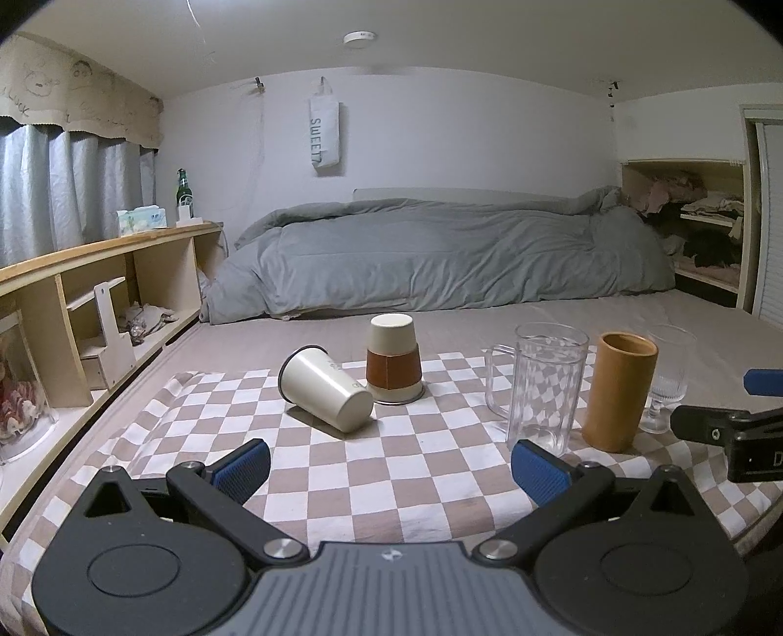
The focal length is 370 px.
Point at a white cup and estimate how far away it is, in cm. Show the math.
Pixel: (313, 383)
Edges: (307, 411), (344, 371)
Apparent size = √((344 − 307)² + (411 − 371)²) = 54 px
Real size ≈ 6.6 cm
Distance from the camera = focal length × real size / apparent size = 370 × 6.6 / 54 = 45.2 cm
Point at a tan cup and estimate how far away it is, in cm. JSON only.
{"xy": [626, 358], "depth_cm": 30.8}
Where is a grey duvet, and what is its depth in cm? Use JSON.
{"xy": [401, 255], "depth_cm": 116.6}
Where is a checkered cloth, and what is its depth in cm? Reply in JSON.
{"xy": [422, 473], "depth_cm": 34.9}
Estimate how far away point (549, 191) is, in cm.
147.7
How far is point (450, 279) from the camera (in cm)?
116.5
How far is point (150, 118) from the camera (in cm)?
103.6
